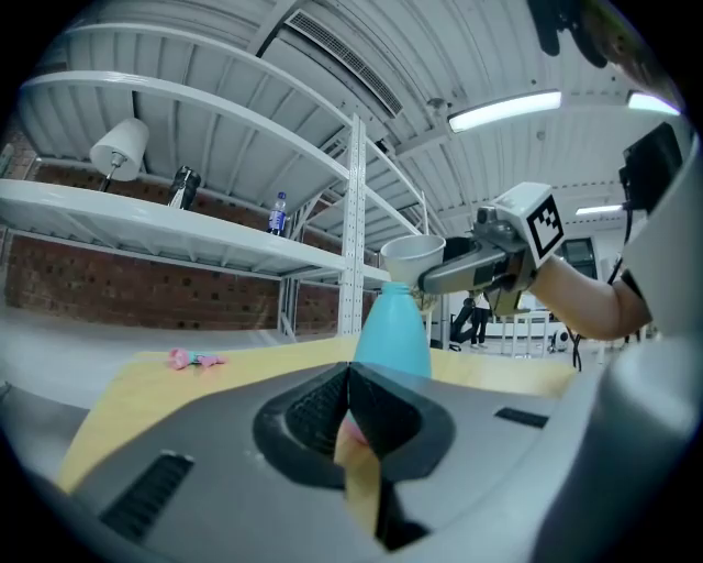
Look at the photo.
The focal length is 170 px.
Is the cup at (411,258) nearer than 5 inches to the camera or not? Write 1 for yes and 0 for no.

0

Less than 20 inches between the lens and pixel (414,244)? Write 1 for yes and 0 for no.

1

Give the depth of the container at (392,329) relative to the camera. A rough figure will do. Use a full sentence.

Along the camera's viewing axis, the container at (392,329) is 5 inches out.

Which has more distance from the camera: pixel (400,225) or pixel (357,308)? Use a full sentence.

Measured from the camera, the farther of pixel (357,308) and pixel (400,225) is pixel (400,225).

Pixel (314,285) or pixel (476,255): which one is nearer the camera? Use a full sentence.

Between pixel (314,285) and pixel (476,255), the lens is nearest to pixel (476,255).

